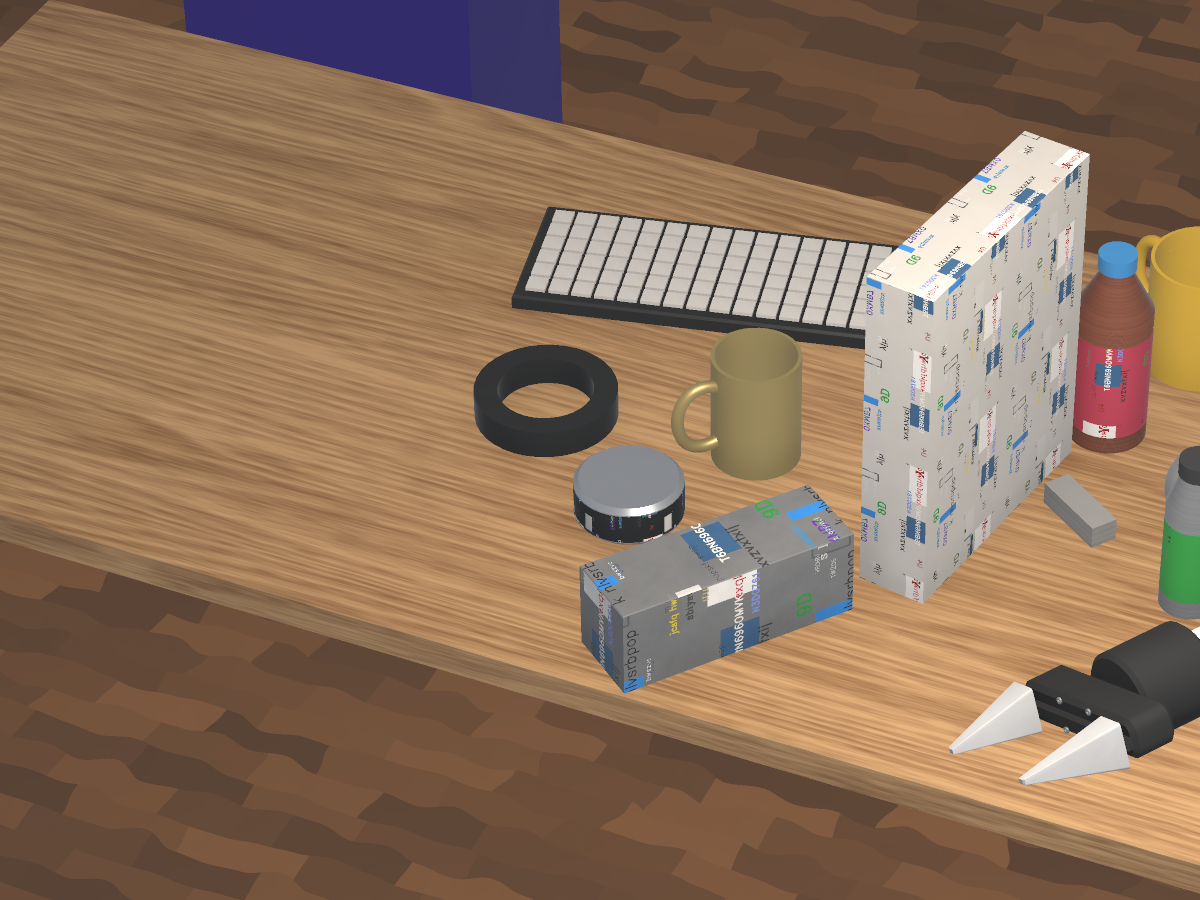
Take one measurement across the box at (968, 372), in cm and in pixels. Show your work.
Real size ~ 30.3 cm
Edge pixels: (956, 568), (981, 171)
Size in the image = sqrt((981 - 956)**2 + (568 - 171)**2) = 398 px
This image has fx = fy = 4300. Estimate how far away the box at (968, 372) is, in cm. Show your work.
Depth = focal length * real size / size in the image = 4300 * 30.3 / 398 = 327.4 cm
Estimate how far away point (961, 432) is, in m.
3.134
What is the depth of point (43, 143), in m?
3.685
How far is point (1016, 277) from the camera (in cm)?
311.9
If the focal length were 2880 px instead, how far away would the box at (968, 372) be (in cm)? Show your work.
Depth = focal length * real size / size in the image = 2880 * 30.3 / 398 = 219.3 cm
